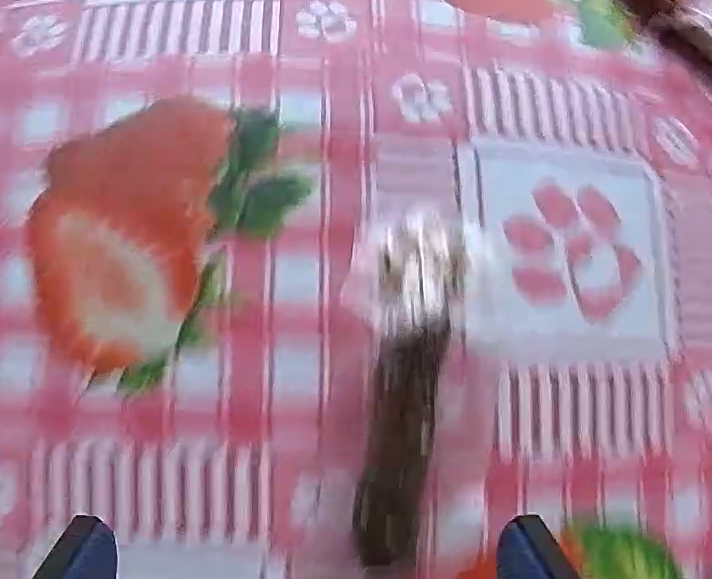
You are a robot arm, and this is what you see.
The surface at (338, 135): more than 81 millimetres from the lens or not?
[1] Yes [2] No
1

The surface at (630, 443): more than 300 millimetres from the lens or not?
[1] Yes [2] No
2

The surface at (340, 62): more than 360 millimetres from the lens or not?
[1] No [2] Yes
1

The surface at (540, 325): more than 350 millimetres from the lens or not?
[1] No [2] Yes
1

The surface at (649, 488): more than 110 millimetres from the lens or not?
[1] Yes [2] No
1

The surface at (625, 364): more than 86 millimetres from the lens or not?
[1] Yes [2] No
1

